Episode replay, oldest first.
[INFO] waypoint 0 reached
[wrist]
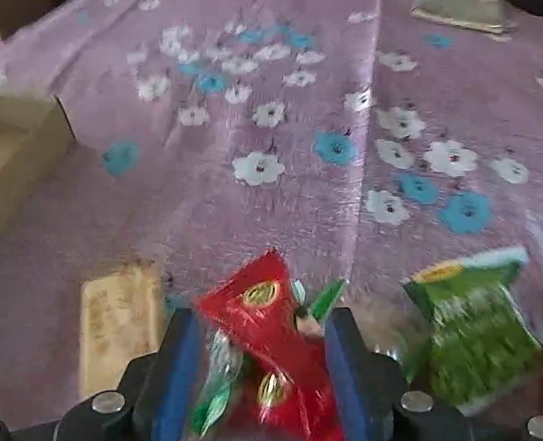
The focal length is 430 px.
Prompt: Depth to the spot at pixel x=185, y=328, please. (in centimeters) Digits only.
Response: 10.8

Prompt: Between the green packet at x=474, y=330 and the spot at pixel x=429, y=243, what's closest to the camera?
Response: green packet at x=474, y=330

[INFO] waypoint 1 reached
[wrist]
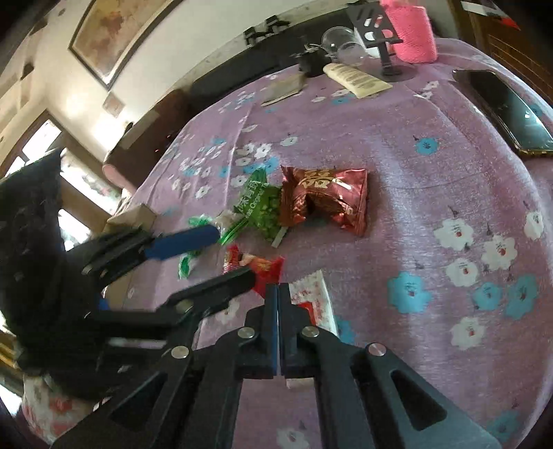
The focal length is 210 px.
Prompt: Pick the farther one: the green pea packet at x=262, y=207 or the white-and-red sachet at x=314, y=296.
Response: green pea packet

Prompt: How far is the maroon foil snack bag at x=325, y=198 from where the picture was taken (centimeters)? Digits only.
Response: 13.4

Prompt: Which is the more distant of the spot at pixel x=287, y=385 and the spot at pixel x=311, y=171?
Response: spot at pixel x=311, y=171

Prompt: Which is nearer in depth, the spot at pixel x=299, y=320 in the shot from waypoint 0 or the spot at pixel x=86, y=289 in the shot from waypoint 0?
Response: spot at pixel x=299, y=320 in the shot from waypoint 0

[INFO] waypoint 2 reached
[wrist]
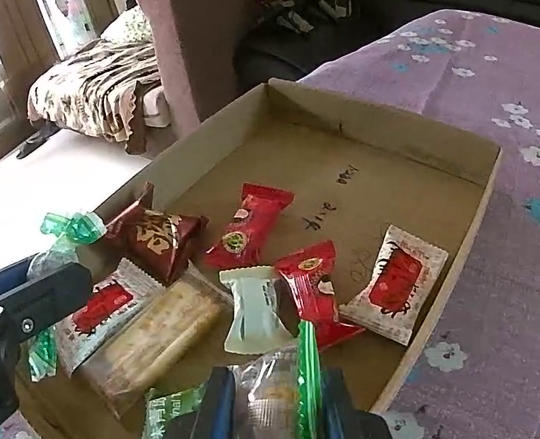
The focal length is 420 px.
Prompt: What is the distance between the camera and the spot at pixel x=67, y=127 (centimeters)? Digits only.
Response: 214.2

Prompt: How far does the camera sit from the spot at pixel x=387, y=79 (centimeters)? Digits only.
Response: 41.2

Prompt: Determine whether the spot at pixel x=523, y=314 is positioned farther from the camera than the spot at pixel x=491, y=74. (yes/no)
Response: no

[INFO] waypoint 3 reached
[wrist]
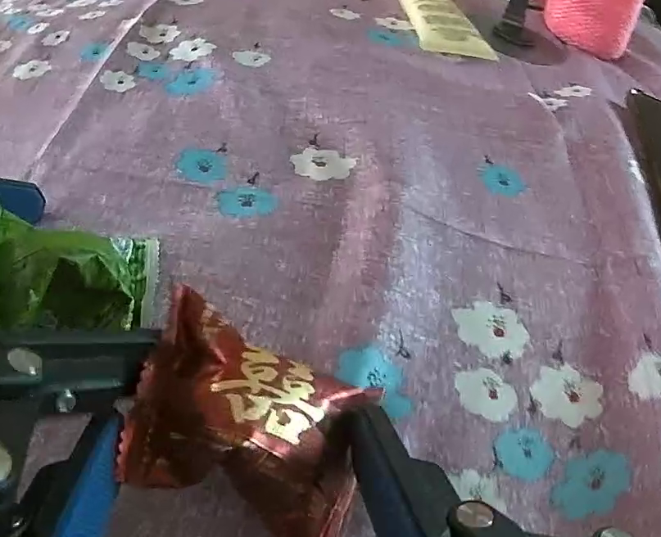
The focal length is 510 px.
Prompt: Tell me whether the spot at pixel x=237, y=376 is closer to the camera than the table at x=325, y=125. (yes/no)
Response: yes

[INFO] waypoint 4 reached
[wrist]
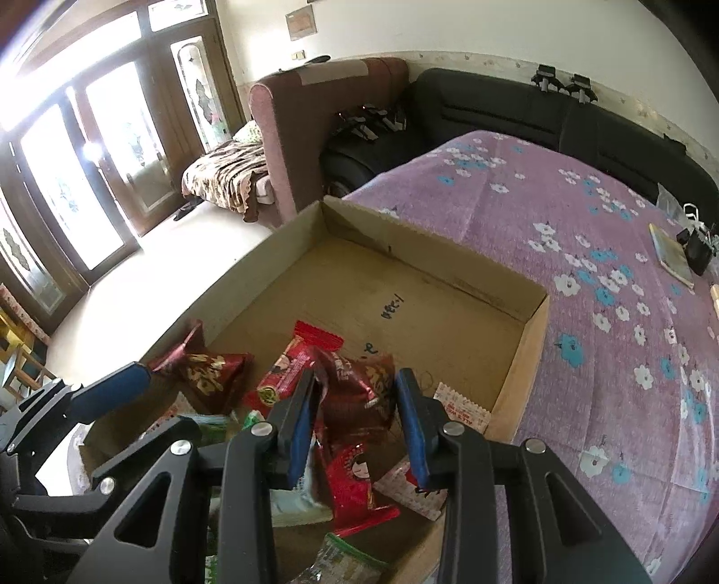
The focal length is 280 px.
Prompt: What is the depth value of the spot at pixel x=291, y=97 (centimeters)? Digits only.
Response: 86.9

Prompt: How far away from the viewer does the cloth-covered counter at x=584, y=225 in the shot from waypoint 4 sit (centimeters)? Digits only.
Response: 24.8

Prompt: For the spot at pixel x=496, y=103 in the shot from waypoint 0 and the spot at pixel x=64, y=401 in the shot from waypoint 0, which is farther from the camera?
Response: spot at pixel x=496, y=103 in the shot from waypoint 0

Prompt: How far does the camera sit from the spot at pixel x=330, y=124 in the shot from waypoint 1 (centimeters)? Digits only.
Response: 21.0

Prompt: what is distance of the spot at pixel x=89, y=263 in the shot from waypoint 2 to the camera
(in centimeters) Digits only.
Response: 25.9

